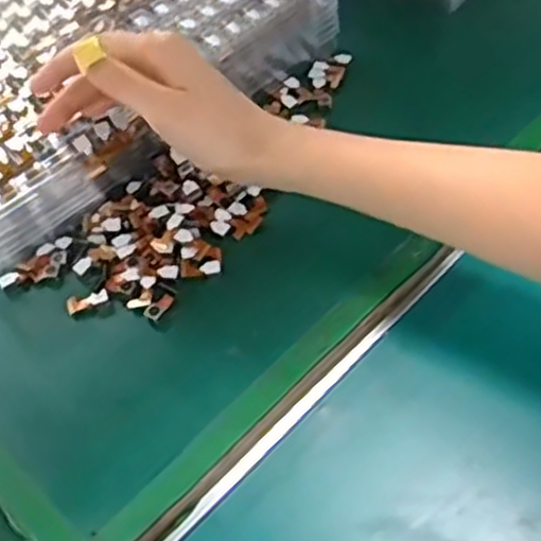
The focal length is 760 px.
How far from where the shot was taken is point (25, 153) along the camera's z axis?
43.8cm

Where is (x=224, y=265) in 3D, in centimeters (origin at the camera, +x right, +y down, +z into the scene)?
(-2.5, -0.3, 42.7)

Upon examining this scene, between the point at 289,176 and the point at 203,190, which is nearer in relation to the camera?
the point at 289,176

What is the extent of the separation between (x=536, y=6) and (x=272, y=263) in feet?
1.25

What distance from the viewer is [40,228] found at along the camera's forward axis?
45.7 centimetres

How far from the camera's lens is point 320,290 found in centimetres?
41.9

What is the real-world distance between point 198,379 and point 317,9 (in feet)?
0.91

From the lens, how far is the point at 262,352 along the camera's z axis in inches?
15.60

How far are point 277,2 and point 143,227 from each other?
7.29 inches

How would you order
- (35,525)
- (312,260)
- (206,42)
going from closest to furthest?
(35,525) → (312,260) → (206,42)

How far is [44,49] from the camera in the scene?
49.1cm

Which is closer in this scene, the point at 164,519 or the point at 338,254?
the point at 164,519

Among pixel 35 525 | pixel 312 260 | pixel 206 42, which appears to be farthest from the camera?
pixel 206 42

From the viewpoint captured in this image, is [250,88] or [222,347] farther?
[250,88]

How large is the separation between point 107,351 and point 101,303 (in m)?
0.03

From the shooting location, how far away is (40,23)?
511mm

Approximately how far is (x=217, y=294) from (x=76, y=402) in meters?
0.09

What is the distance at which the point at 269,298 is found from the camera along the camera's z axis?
0.42 meters

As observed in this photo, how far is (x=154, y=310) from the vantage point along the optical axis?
41.2 cm

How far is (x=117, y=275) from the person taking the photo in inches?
17.04

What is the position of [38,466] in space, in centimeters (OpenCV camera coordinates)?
(-11.0, 9.3, 36.8)

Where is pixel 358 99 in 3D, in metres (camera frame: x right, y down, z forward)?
(0.060, -0.117, 0.522)

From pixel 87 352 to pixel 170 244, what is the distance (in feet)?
0.25
